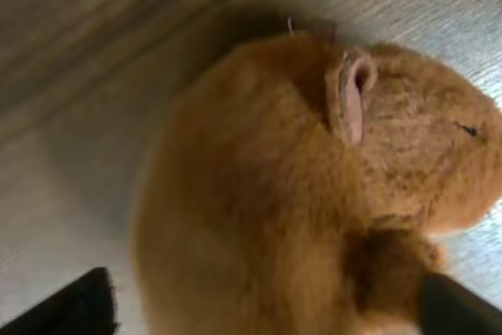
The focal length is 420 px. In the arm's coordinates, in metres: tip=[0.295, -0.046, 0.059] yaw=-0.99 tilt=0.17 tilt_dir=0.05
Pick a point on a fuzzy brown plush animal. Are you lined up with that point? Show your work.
Fuzzy brown plush animal: at (288, 191)
Where the gripper would land: (270, 289)
Gap right in the picture ≈ 0.005 m
Gap up in the picture ≈ 0.019 m
Picture right, in the arm's axes = (cos(yaw), sin(yaw)) = (cos(-0.99), sin(-0.99)) = (0.549, -0.836)
Picture up, in the arm's axes = (-sin(yaw), cos(yaw)) = (0.836, 0.549)
Move = gap right × picture right + gap up × picture up = 0.005 × (0.549, -0.836) + 0.019 × (0.836, 0.549) = (0.019, 0.006) m
Goal = tip + move = (0.295, -0.046) + (0.019, 0.006) = (0.314, -0.040) m
Distance to move = √(0.019² + 0.006²) = 0.01992 m
Lined up (within 0.02 m)? 0.01992 < 0.02, so yes
